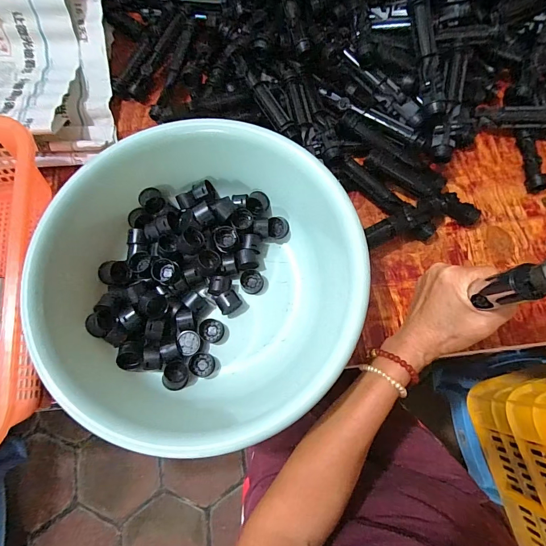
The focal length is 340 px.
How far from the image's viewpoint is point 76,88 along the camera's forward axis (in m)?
0.46

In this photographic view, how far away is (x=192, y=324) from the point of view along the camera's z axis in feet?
1.19

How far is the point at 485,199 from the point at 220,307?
347 mm

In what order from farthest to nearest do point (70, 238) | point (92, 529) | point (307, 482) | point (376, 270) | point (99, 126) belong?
point (92, 529) > point (99, 126) > point (376, 270) > point (70, 238) > point (307, 482)

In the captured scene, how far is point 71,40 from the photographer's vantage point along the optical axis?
450mm

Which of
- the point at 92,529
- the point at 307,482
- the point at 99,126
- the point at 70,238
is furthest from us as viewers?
the point at 92,529

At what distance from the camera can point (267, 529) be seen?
274mm

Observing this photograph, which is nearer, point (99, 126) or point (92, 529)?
point (99, 126)

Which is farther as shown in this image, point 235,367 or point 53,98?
point 53,98

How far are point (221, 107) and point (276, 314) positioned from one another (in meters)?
0.25

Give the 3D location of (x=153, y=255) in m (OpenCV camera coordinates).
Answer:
(-0.129, -0.019, 0.370)

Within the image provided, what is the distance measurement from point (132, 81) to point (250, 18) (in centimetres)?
17.8

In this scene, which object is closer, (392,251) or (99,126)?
(392,251)

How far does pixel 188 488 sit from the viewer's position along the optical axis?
3.084 ft

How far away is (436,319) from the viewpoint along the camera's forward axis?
30.7cm

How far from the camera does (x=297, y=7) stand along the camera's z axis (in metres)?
0.42

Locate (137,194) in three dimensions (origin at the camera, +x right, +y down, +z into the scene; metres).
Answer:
(-0.152, -0.088, 0.383)

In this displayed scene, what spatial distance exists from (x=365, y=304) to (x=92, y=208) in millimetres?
286

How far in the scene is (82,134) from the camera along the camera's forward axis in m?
0.45

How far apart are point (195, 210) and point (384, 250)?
223mm

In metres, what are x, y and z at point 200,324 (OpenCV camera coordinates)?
(-0.078, 0.056, 0.367)

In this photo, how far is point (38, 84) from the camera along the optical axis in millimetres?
440

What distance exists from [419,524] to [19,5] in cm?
75.0
